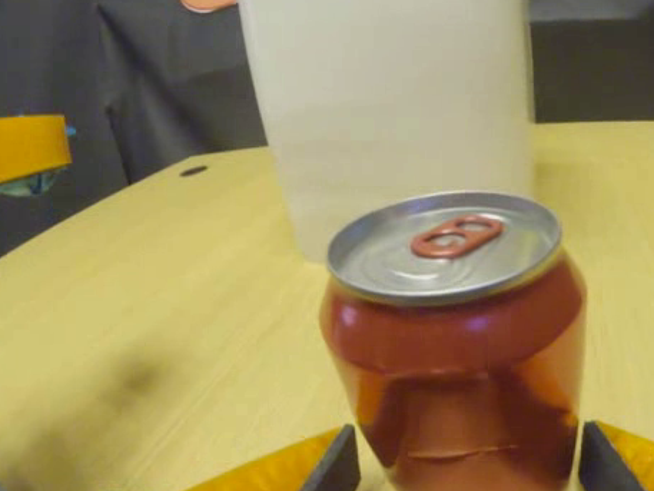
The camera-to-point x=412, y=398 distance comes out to 3.8 inches.
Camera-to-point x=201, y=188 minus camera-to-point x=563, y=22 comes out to 6.9 inches.
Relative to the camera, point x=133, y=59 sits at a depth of 39.1 inches.
